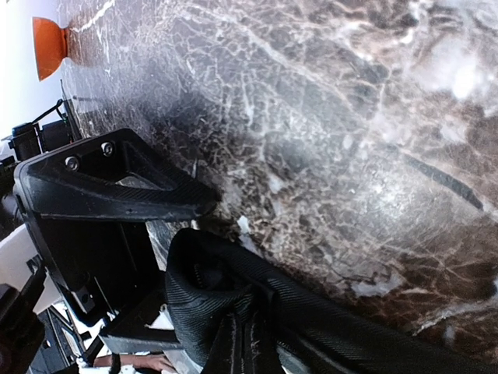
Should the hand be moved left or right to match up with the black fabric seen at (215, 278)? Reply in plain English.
To bring the tool in line with the black fabric seen at (215, 278), nudge it left.

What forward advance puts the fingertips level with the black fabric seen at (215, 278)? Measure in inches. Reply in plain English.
Only counting the approach direction, the black fabric seen at (215, 278) is forward of the fingertip plane by 0.5 in.

